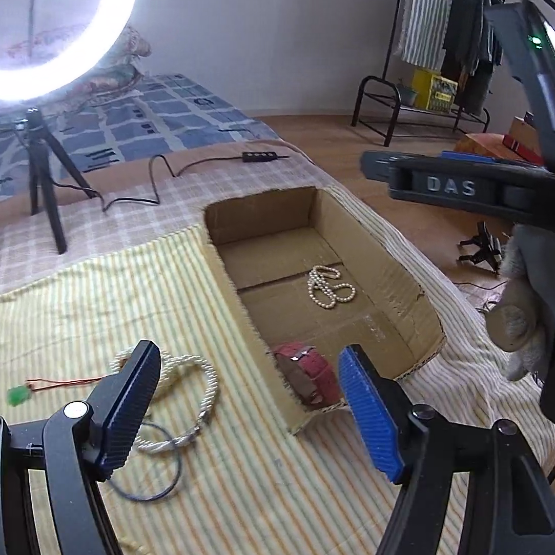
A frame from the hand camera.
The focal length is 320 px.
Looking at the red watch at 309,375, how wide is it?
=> 1.4 in
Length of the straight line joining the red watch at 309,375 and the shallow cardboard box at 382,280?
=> 6.6 in
